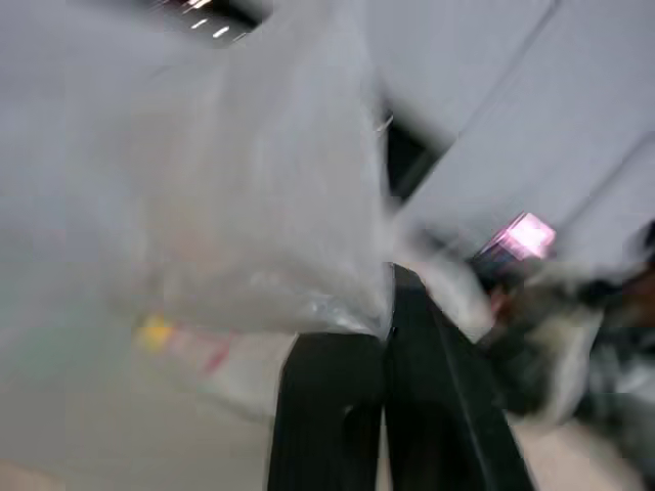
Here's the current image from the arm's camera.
Depth of the spot at (326, 298) from the viewer? A rough figure will do.
=> 68mm
How far is the spot at (404, 347) from me, looking through this camera? A rough figure will do.
=> 62mm
Depth to the spot at (456, 329), please. A rough figure will do.
=> 66mm
Report the point-to-point distance between the spot at (349, 313) and the spot at (398, 285). A rough figure will do.
=> 10mm
What's the distance from my viewpoint to the spot at (277, 284)? A rough figure will do.
=> 71mm
